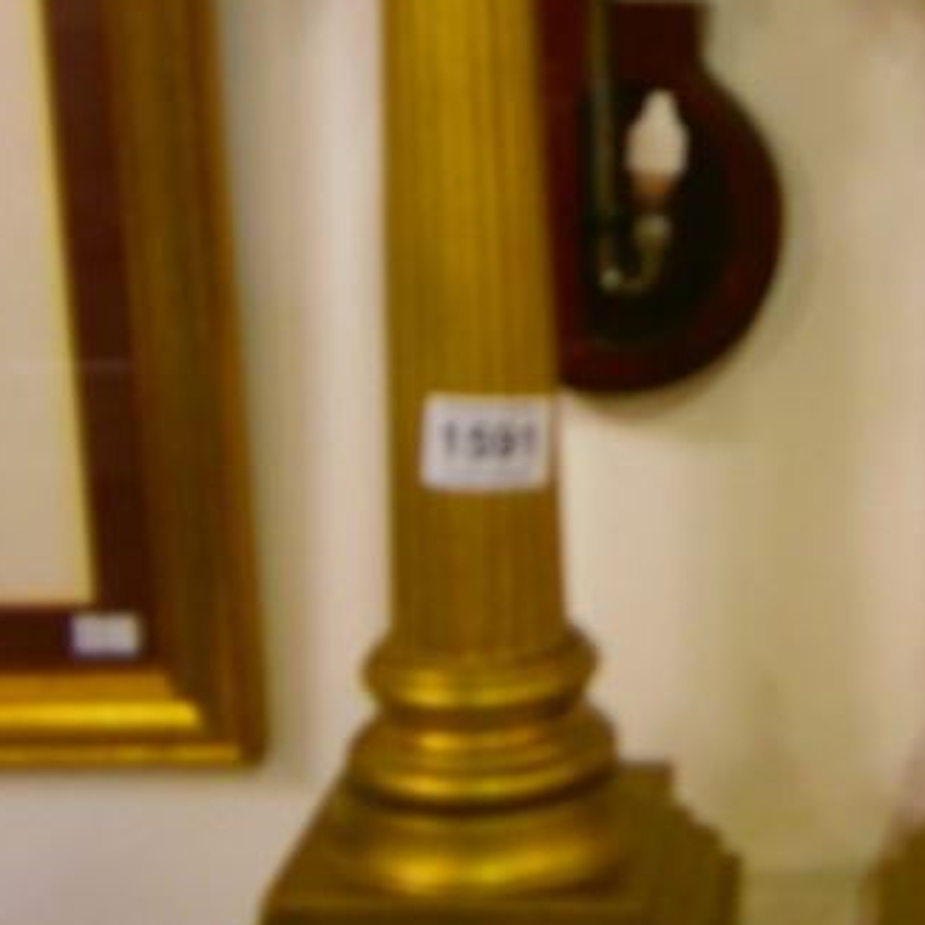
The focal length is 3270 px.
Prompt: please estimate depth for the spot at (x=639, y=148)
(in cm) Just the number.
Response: 99.0

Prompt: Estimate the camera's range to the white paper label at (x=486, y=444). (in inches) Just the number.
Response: 35.2

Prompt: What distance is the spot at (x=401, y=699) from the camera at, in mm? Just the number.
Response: 908

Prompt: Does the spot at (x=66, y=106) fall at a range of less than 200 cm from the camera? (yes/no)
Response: yes

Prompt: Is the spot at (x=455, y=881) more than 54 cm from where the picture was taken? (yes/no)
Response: yes

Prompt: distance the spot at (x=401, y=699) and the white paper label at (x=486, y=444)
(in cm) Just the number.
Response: 7.7

